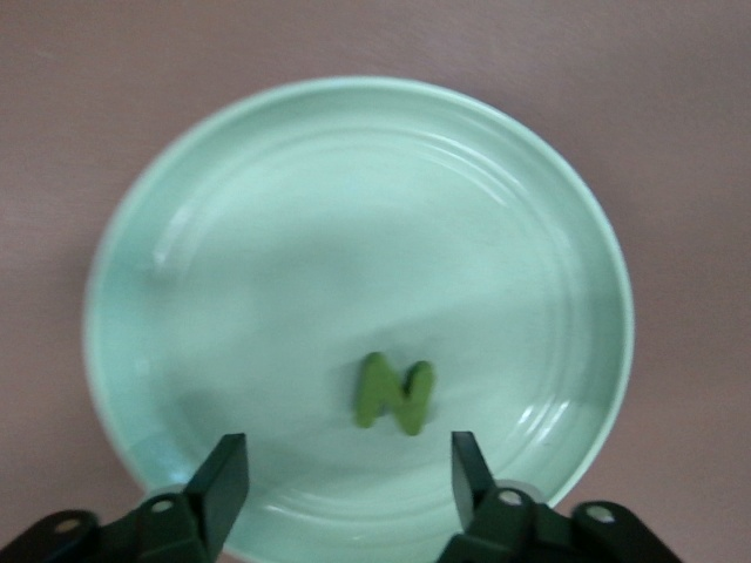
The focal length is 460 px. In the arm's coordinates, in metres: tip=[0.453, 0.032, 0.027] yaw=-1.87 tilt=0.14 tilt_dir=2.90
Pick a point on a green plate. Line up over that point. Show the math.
Green plate: at (235, 211)
Spot straight below the gripper: (351, 408)
Gap right in the picture ≈ -0.041 m
Gap up in the picture ≈ 0.083 m
Picture right, in the arm's axes = (cos(yaw), sin(yaw)) = (cos(-1.87), sin(-1.87)) = (-0.295, -0.956)
Picture up, in the arm's axes = (-sin(yaw), cos(yaw)) = (0.956, -0.295)
Move = gap right × picture right + gap up × picture up = -0.041 × (-0.295, -0.956) + 0.083 × (0.956, -0.295) = (0.091, 0.015) m
Target = tip + move = (0.453, 0.032) + (0.091, 0.015) = (0.544, 0.047) m
Distance to move = √(0.091² + 0.015²) = 0.092 m
Lined up before moving (within 0.02 m)? 0.092 ≥ 0.02, so no
